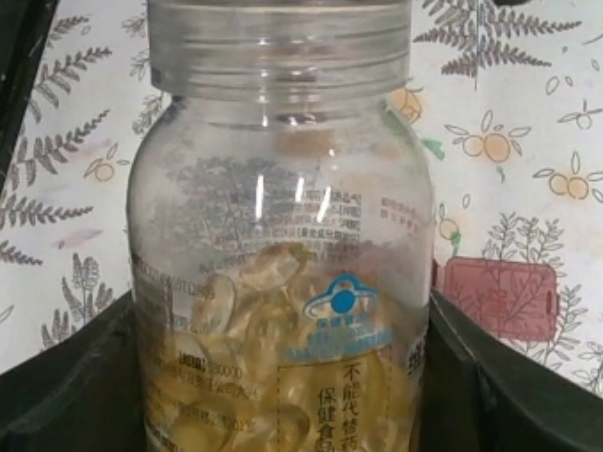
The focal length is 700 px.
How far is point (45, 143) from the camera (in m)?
0.283
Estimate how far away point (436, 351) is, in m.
0.114
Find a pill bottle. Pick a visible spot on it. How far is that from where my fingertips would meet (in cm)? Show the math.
Where the fingertips would meet: at (285, 300), depth: about 14.9 cm
Pill bottle: at (281, 198), depth: about 9.5 cm
Forward = object depth - fingertip depth = 9.5 - 14.9 = -5.4 cm
Right of the fingertips: about 0.0 cm
Down from the fingertips: about -2.1 cm
Total distance = sqrt(forward^2 + right^2 + down^2) = sqrt((-5.4)^2 + 0.0^2 + (-2.1)^2) = 5.8 cm
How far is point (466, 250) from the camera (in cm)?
27.6
